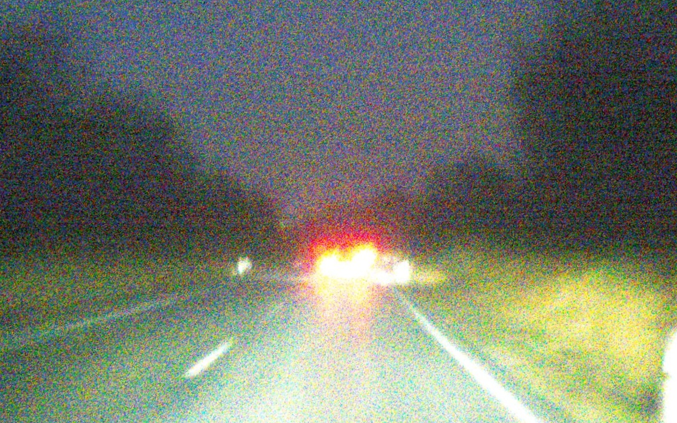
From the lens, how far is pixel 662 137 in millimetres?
21327

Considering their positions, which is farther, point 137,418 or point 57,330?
point 57,330

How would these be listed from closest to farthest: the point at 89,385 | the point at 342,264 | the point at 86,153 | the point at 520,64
1. the point at 89,385
2. the point at 520,64
3. the point at 342,264
4. the point at 86,153

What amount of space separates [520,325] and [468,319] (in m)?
1.20

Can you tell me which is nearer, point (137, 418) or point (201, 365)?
point (137, 418)

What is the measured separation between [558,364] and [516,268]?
2339 cm

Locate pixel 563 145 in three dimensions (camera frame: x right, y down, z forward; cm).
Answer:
(716, -201, 3003)

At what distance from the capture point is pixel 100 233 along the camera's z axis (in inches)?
1709

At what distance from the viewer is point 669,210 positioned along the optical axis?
2093 centimetres

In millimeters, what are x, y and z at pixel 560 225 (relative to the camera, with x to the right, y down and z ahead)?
(7186, 428, 30489)

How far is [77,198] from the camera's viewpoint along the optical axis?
4462 cm

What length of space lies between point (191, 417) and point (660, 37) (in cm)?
1652

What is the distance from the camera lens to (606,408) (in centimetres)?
920

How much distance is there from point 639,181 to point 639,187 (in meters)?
0.41

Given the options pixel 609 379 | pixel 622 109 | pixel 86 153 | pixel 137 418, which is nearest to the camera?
pixel 137 418

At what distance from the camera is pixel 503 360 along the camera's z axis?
1376 cm

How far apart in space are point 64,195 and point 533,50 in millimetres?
23471

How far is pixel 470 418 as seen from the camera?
877 cm

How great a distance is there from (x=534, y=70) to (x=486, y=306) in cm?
815

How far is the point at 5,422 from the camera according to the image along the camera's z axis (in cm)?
842

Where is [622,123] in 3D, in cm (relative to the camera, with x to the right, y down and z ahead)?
(707, -209, 2345)

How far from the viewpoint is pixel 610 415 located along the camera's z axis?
8749 mm

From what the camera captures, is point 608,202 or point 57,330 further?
point 608,202
